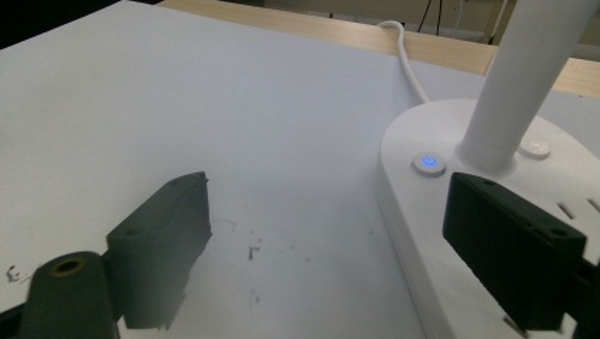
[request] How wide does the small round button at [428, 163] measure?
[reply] 1.5cm
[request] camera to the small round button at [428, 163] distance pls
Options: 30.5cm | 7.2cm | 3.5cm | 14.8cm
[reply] 14.8cm
